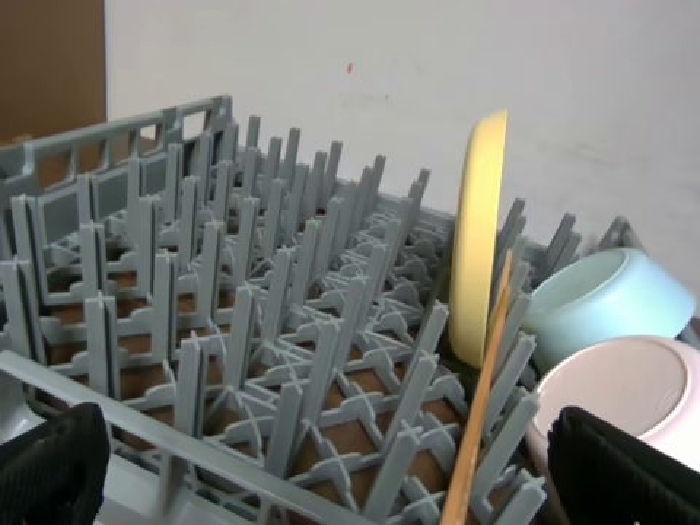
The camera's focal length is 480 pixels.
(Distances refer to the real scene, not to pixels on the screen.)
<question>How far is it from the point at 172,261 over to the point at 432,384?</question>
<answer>Roughly 0.194 metres in a straight line.</answer>
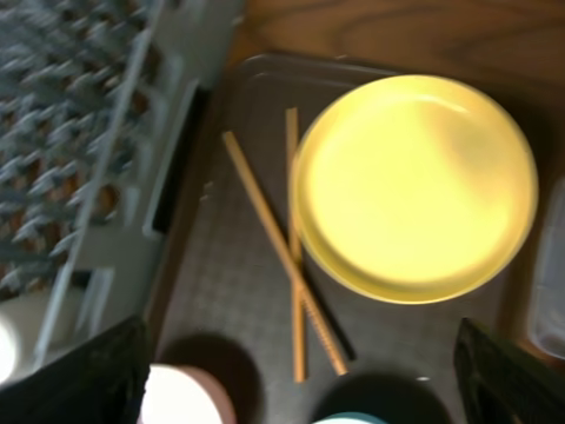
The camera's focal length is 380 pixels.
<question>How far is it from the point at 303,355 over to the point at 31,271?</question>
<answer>Roughly 0.293 metres in a straight line.</answer>
